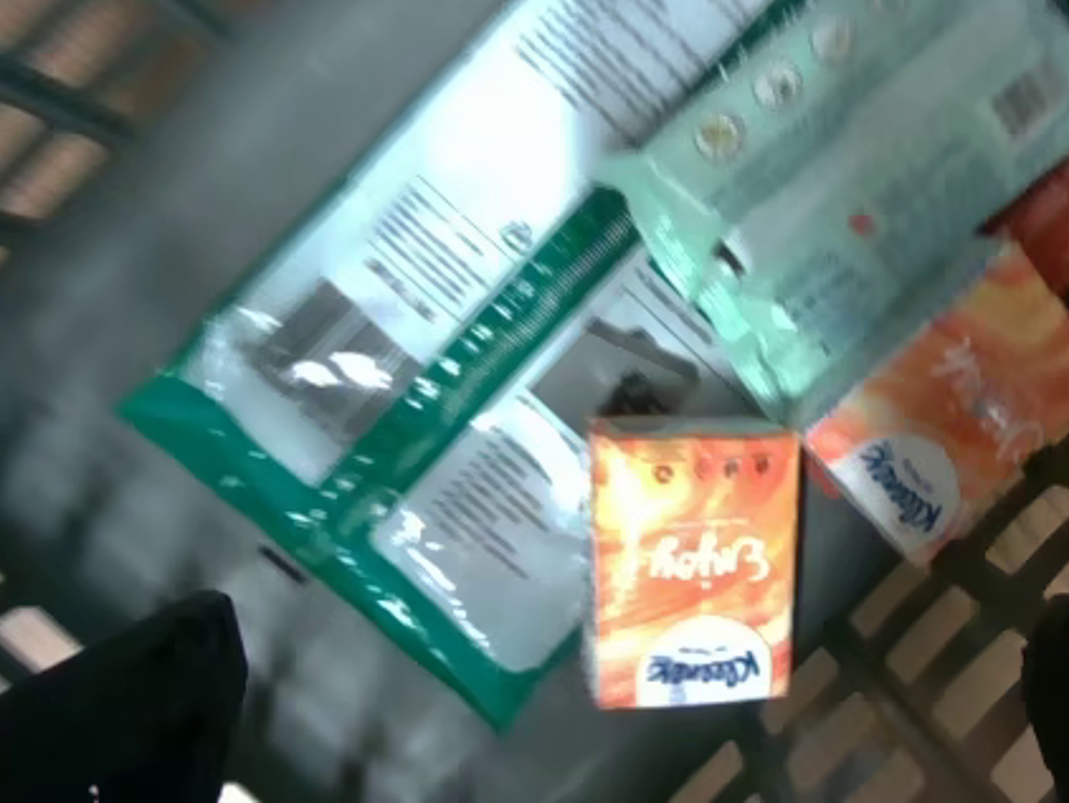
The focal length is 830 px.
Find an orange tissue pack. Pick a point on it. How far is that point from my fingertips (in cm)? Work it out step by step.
Where the fingertips would meet: at (617, 638), depth ≈ 9.5 cm
Orange tissue pack: at (697, 477), depth ≈ 20.5 cm
Forward = object depth - fingertip depth = 20.5 - 9.5 = 11.0 cm
Right of the fingertips ≈ 1.9 cm
Down from the fingertips ≈ -0.2 cm
Total distance = √(forward² + right² + down²) = √(11.0² + 1.9² + (-0.2)²) = 11.2 cm
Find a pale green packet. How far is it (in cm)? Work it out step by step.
Pixel: (827, 170)
Edge pixels: (777, 37), (952, 247)
Apparent size = √((952 - 777)² + (247 - 37)²) = 273 px
True size ≈ 7.1 cm
Distance = focal length · true size / apparent size = 830 · 7.1 / 273 = 21.6 cm
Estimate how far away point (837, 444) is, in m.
0.209
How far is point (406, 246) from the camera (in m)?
0.224
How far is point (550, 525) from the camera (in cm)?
23.1
